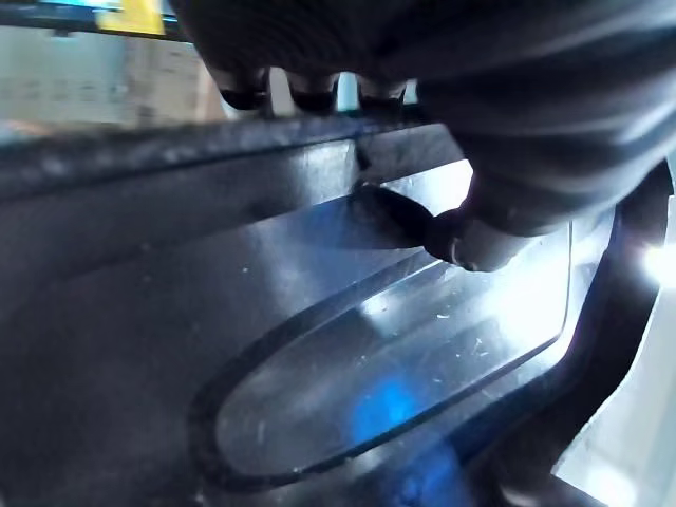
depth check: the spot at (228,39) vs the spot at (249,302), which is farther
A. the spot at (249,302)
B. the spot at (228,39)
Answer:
A.
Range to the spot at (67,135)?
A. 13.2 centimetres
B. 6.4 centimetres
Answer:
B.
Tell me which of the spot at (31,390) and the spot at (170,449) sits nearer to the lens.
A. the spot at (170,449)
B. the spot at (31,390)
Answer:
B.
